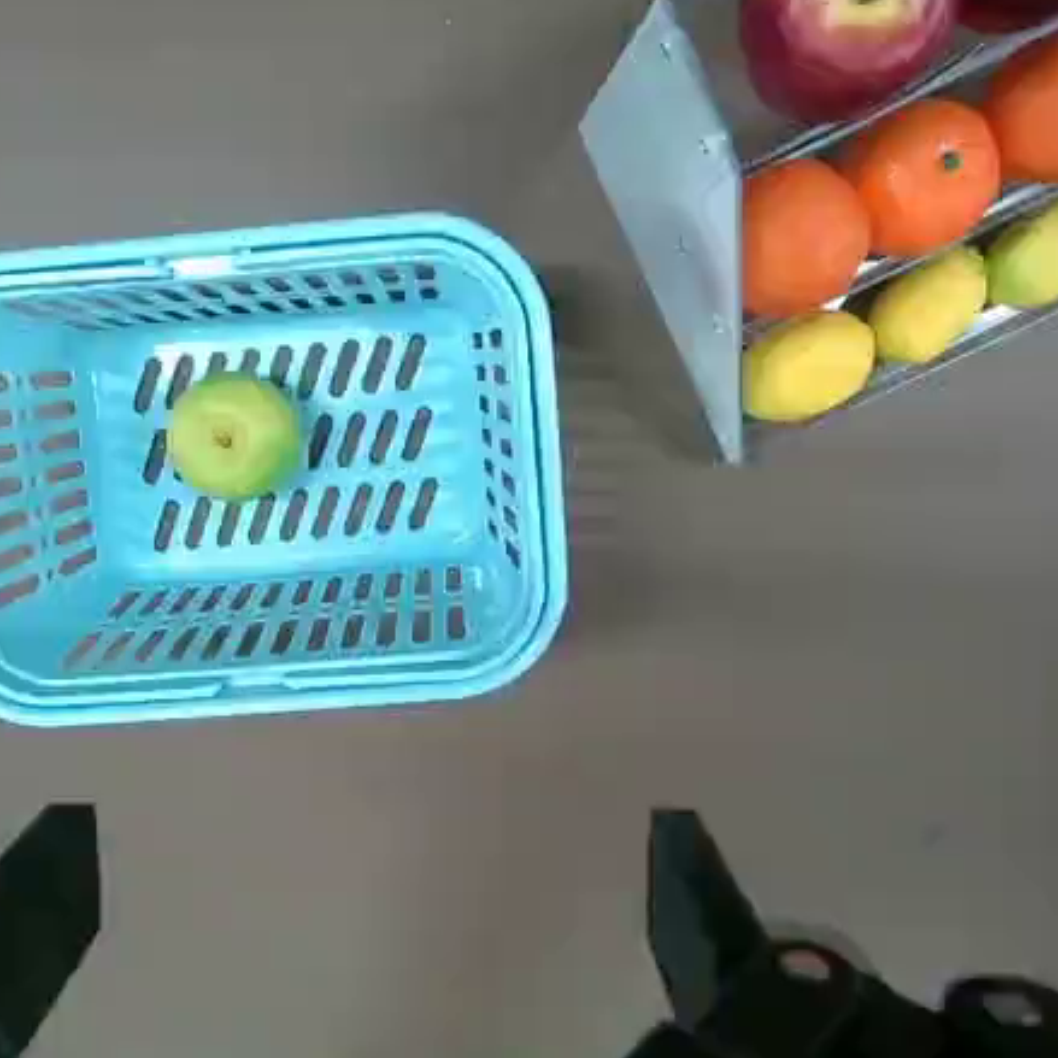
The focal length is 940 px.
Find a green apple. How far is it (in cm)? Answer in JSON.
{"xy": [237, 437], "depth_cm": 55.4}
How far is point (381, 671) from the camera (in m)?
0.47
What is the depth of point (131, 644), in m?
0.53
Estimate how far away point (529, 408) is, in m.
0.44
